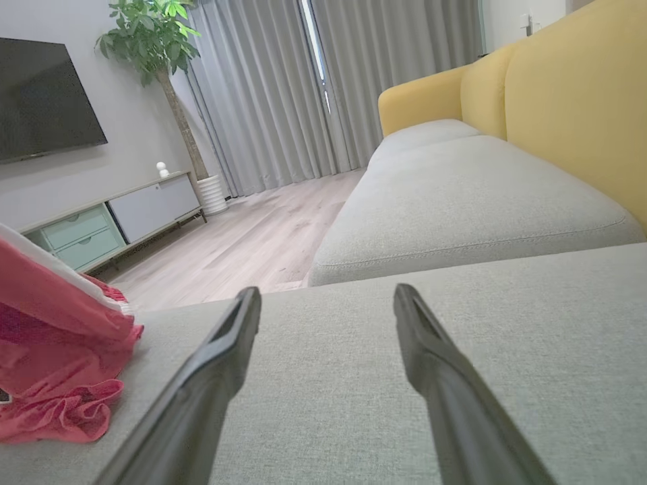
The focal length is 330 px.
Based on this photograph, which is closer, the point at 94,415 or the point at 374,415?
the point at 374,415

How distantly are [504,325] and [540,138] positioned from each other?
924mm

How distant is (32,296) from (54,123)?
2554 millimetres

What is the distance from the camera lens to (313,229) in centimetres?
200.7

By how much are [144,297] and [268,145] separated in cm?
249.4

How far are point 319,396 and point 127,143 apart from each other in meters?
3.18

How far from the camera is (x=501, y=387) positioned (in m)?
0.21

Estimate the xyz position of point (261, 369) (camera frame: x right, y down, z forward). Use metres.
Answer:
(-0.057, 0.117, 0.297)

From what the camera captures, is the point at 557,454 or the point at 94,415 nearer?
the point at 557,454

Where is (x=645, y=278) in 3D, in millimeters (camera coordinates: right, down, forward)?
(292, 32, 291)

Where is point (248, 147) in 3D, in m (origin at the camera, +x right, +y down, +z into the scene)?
(-0.844, -1.058, 3.826)

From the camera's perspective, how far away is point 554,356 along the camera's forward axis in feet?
0.75

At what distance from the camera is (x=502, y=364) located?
233mm

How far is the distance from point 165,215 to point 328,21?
2325 millimetres

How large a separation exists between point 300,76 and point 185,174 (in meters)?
1.54

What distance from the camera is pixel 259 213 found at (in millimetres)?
2844

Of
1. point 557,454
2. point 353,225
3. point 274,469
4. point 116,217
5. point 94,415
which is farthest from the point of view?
point 116,217

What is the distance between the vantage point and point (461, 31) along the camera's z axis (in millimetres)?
3002

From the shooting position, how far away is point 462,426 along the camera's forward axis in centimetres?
6.2

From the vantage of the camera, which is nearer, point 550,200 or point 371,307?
point 371,307

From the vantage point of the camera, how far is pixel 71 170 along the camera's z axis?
2324mm

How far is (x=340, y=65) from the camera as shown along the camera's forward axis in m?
3.33

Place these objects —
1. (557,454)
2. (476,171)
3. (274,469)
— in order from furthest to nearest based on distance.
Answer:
1. (476,171)
2. (274,469)
3. (557,454)
